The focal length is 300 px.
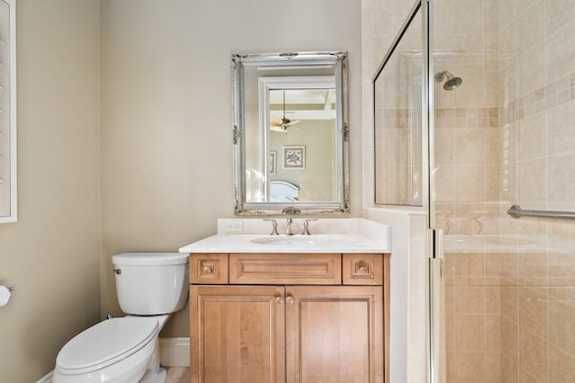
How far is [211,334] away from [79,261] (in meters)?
1.06

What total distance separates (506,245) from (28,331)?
2108 millimetres

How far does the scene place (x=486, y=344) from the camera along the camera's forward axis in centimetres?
80

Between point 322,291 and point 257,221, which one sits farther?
point 257,221

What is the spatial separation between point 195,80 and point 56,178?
1.01 meters

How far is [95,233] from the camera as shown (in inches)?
81.1

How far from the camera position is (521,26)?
2.26ft

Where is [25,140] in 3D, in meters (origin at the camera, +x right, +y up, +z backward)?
(-1.32, 0.26, -1.57)

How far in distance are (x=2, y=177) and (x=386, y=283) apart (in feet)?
6.02

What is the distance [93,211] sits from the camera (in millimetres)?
2040

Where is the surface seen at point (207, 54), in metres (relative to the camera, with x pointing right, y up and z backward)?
(-0.53, 0.92, -2.06)

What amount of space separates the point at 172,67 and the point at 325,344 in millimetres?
1949

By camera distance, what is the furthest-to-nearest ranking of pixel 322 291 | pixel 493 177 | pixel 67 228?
pixel 67 228, pixel 322 291, pixel 493 177

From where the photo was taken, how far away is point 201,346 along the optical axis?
148cm

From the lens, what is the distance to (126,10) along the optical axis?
2.10 metres

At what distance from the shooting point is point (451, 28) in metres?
0.98

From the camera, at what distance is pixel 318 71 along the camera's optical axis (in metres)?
2.01

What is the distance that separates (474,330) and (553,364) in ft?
0.71

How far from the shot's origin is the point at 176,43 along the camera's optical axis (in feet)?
6.78

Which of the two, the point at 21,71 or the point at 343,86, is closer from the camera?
the point at 21,71

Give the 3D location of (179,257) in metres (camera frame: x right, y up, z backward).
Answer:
(-0.66, -0.40, -1.85)

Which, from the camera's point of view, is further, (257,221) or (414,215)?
(257,221)

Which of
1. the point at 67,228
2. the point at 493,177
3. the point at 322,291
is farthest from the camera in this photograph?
the point at 67,228
